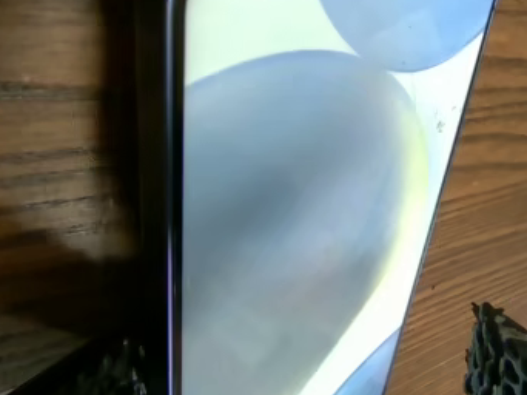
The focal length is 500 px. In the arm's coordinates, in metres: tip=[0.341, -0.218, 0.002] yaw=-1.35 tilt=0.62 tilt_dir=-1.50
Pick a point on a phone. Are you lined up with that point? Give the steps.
Phone: pixel (312, 30)
Where the gripper would land if lowered vertically: (295, 312)
Error right in the image ~ 0.003 m
Error up in the image ~ 0.057 m
Image right, in the arm's axes = (cos(yaw), sin(yaw)) = (cos(-1.35), sin(-1.35)) = (0.219, -0.976)
Image up, in the arm's axes = (-sin(yaw), cos(yaw)) = (0.976, 0.219)
Move = error right * image right + error up * image up = 0.003 * (0.219, -0.976) + 0.057 * (0.976, 0.219) = (0.056, 0.010) m
Goal = tip + move = (0.341, -0.218) + (0.056, 0.010) = (0.397, -0.208) m
Distance to move = sqrt(0.056**2 + 0.010**2) = 0.057 m
Lined up (within 0.02 m)? 0.057 >= 0.02, so no
